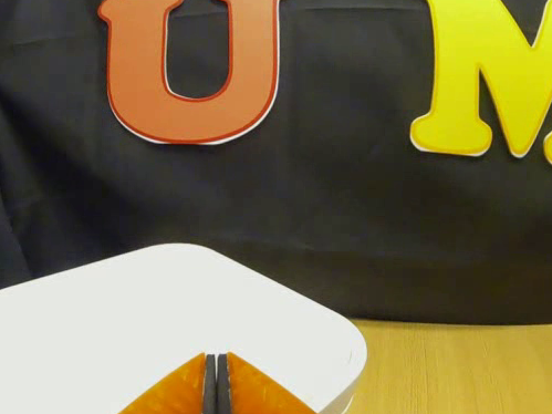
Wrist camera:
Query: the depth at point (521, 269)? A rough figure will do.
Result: 18 in
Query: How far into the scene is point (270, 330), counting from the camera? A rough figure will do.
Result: 8 in
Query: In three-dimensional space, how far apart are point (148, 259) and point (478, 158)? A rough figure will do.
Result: 16 in
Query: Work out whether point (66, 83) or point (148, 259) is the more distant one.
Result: point (66, 83)
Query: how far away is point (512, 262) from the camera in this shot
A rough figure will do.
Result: 18 in
